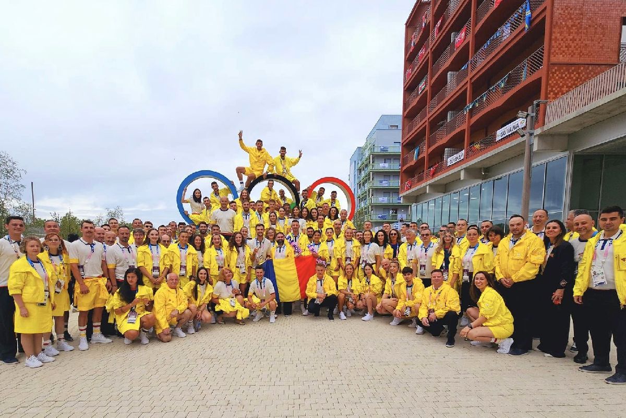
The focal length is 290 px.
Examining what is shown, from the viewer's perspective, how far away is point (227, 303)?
5.95 m

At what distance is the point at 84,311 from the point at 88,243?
1.11m

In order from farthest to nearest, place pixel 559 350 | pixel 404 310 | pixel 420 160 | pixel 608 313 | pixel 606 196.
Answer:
pixel 420 160 → pixel 606 196 → pixel 404 310 → pixel 559 350 → pixel 608 313

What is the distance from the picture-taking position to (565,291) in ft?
13.8

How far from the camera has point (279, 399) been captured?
3.16 metres

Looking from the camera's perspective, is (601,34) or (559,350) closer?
(559,350)

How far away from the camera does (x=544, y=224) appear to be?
4.77 meters

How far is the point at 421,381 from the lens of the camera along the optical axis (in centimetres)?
361

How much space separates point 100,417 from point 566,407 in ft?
15.5

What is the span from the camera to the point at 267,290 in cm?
643

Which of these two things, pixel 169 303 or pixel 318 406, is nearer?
pixel 318 406

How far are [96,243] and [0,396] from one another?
231cm

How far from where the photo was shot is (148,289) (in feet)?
17.0

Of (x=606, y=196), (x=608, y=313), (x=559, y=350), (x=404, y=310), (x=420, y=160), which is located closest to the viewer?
(x=608, y=313)

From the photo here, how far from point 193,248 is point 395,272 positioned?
14.0ft

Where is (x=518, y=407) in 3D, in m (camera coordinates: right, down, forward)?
(2.15, 2.08, 3.05)

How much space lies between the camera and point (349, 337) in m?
5.20

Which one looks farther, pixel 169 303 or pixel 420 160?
pixel 420 160

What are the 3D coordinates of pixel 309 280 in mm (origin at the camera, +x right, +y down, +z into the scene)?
(-78, 1647, 6730)

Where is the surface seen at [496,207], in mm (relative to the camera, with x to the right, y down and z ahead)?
(10234, -58, 16250)

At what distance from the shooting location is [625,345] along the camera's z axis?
3543 millimetres

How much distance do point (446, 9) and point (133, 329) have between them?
90.9 feet

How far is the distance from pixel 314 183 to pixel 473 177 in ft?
39.0
